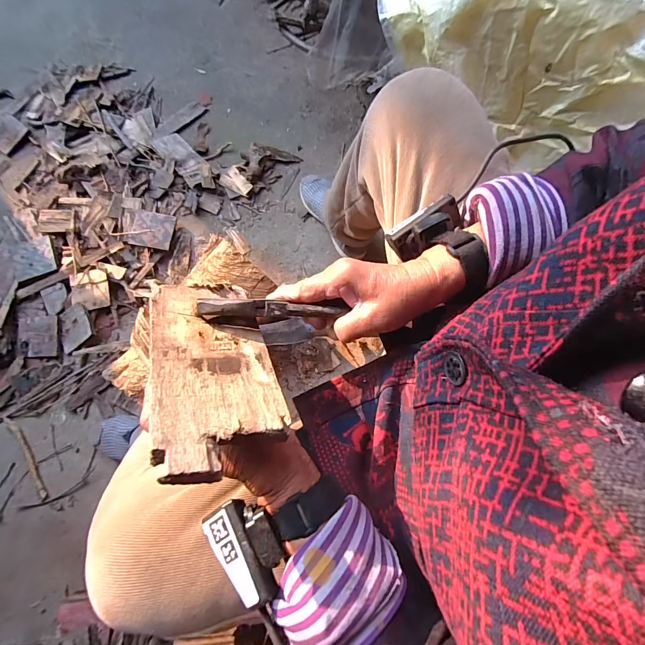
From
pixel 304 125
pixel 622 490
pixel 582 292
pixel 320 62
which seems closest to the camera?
pixel 622 490

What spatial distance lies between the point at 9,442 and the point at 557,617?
921 mm

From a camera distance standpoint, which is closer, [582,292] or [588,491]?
[588,491]

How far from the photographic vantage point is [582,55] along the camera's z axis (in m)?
0.421

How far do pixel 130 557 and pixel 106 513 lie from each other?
8.0 cm

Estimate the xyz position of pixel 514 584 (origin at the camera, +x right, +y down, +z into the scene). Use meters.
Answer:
(0.068, 0.092, 0.126)

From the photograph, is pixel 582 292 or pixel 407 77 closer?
pixel 582 292

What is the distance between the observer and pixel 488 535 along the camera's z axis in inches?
5.59

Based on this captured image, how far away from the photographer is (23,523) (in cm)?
67.0

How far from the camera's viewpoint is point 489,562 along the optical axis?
138mm

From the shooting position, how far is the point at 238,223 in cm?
86.2

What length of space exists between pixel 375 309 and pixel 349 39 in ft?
2.161

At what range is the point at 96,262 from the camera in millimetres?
790

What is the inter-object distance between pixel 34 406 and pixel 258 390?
28.49 inches

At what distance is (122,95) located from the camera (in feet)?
3.111

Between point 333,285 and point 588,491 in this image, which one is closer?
point 588,491

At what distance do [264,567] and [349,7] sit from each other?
83.5 centimetres

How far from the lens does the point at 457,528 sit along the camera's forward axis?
6.65 inches

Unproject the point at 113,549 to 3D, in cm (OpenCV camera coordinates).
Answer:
(-18.2, 19.8, 31.2)

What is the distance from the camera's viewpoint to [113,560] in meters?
0.308

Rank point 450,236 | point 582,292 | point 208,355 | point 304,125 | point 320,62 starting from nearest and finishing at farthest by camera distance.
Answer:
point 582,292
point 208,355
point 450,236
point 320,62
point 304,125

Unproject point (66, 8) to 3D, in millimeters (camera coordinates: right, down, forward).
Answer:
(-755, -926, 1054)

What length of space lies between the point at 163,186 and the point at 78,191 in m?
0.205
